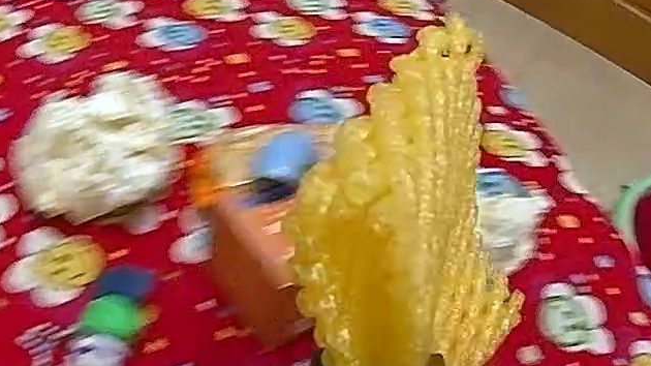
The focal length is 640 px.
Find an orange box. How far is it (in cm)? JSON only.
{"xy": [252, 248], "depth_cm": 21.2}
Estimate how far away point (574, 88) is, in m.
1.663
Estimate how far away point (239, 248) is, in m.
0.220
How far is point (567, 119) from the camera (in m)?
1.544
